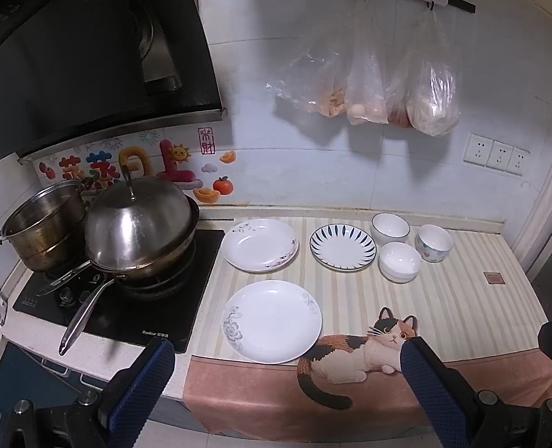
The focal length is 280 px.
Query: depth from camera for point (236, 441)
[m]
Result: 0.895 m
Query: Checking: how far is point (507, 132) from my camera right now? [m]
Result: 0.567 m
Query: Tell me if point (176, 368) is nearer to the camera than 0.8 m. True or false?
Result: true
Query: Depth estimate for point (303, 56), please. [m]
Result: 0.493 m
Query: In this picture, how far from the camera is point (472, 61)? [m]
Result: 0.479 m
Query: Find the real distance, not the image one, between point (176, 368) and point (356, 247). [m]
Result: 0.547 m
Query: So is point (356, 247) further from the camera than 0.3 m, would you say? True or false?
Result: true
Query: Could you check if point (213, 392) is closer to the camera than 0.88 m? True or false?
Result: true
